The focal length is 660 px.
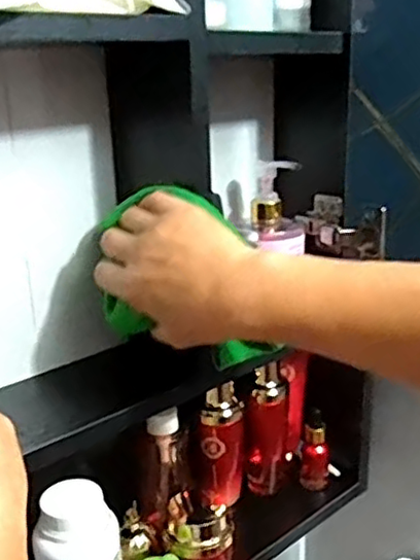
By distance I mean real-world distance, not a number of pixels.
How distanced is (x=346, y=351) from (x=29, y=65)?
0.289 meters

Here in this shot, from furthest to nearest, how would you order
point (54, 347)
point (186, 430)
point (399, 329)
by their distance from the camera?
point (186, 430) → point (54, 347) → point (399, 329)

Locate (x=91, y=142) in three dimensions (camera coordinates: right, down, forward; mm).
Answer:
(-91, -105, 514)

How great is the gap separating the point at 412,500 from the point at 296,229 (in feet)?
1.501

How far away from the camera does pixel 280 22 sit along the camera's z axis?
570 millimetres

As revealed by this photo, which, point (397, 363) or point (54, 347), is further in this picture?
point (54, 347)

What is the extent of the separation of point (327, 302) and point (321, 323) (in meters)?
0.013

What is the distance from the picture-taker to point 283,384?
2.054 ft

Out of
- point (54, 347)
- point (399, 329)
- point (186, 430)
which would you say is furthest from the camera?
point (186, 430)

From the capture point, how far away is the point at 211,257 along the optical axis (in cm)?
41.4

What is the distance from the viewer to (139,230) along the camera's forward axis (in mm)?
459

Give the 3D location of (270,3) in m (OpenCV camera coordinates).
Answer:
(0.050, -0.228, 0.559)

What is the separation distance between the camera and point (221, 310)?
39.9 centimetres

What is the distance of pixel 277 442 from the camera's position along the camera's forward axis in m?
0.657

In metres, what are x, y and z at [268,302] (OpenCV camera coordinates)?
(0.034, 0.013, 0.384)

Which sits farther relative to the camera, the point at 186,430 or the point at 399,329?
the point at 186,430

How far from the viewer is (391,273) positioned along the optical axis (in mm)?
368

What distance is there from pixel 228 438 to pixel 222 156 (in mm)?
259

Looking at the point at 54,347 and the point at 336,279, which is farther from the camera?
the point at 54,347

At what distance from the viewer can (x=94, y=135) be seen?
1.687ft

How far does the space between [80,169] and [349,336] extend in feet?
0.847

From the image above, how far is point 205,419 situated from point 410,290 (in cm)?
28.7

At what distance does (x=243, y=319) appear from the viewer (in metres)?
0.391
